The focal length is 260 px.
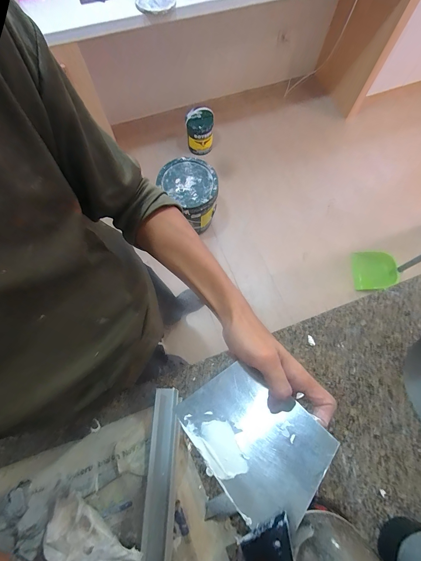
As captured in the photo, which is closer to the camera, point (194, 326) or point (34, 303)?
point (34, 303)

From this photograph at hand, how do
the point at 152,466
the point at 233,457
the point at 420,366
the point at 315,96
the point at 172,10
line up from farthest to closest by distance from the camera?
the point at 315,96, the point at 172,10, the point at 420,366, the point at 152,466, the point at 233,457

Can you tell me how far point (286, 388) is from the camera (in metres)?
0.230

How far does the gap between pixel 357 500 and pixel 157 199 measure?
1.855 ft

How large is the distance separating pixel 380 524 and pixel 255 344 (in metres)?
0.436

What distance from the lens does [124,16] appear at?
3.412ft

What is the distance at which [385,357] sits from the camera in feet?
1.652

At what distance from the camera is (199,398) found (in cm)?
28.3

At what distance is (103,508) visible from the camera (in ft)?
1.287

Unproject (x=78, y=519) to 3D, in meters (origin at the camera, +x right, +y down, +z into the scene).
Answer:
(-0.182, 0.330, 0.361)

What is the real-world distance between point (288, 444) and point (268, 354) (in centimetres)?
8.3

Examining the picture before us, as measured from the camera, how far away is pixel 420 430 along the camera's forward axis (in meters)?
0.465

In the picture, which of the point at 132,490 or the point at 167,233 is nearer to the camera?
the point at 167,233

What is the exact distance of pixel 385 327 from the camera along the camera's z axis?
1.715 ft

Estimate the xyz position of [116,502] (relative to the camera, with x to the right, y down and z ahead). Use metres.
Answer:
(-0.142, 0.335, 0.395)

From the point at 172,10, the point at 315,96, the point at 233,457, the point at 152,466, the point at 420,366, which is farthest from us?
the point at 315,96

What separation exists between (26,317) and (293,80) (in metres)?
2.443

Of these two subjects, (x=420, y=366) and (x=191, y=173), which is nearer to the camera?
(x=420, y=366)

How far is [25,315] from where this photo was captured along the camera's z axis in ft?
0.851

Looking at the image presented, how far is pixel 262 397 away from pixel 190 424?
79 mm

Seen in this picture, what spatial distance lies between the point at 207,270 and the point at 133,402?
0.307m

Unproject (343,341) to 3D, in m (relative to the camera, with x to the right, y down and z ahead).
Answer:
(0.256, 0.119, 0.511)

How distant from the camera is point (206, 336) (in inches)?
55.66
